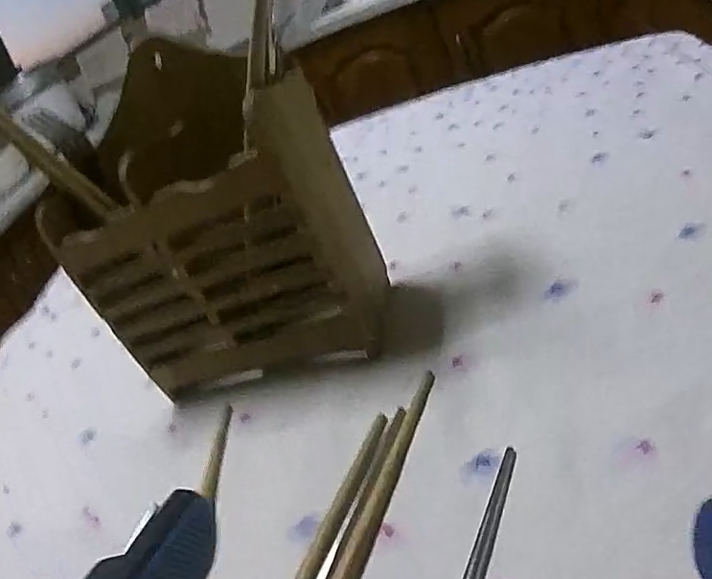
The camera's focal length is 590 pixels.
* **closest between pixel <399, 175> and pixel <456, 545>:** pixel <456, 545>
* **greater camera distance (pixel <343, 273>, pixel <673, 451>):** pixel <343, 273>
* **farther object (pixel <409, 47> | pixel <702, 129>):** pixel <409, 47>
